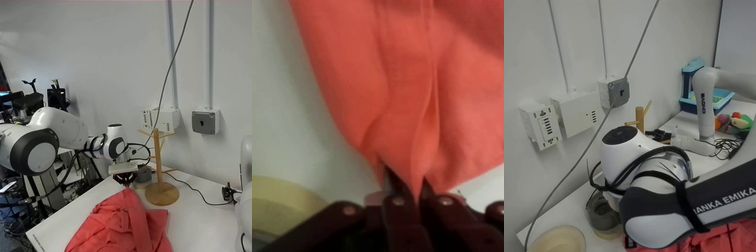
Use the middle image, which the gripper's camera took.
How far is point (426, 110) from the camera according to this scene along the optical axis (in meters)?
0.16

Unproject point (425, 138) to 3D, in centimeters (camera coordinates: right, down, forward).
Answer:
(2.1, 0.6, 16.3)

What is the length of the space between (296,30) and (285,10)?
0.033 ft

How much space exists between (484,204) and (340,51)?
0.12 metres

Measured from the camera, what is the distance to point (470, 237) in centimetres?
10.1

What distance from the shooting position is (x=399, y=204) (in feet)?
0.41

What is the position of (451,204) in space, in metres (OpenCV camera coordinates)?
(0.026, 0.028, 0.128)

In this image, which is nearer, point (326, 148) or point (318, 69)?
point (318, 69)

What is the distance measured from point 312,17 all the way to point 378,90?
0.04 meters

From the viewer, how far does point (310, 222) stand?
0.11 metres

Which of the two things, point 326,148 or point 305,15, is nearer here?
point 305,15

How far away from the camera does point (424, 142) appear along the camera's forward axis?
0.535 feet

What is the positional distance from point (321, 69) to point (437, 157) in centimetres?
7.1

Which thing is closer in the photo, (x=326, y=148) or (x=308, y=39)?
(x=308, y=39)

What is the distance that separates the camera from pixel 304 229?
0.351ft

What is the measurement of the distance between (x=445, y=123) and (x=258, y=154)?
0.321 ft

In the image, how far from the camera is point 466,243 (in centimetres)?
9.9

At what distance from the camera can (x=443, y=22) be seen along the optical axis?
16.4 centimetres

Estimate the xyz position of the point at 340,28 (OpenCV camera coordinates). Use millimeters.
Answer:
(-17, -42, 154)

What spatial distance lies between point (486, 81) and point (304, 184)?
10.6 cm

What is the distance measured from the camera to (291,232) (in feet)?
0.34
